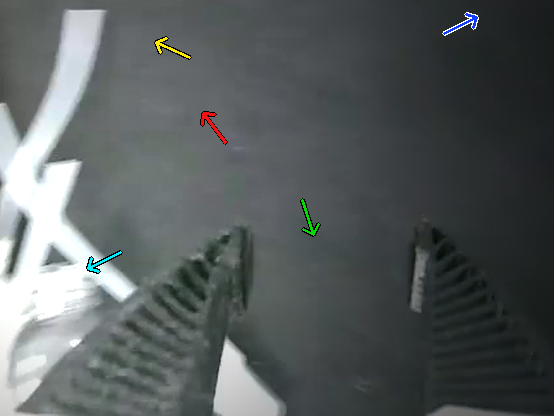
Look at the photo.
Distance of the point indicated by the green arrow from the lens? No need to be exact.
220 mm.
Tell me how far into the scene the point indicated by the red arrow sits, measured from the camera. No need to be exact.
212 mm.
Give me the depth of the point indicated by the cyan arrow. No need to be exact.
220 mm.
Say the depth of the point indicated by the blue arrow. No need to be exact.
209 mm.
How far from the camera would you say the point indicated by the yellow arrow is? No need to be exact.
208 mm.
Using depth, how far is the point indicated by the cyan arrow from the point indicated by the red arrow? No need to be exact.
70 mm.
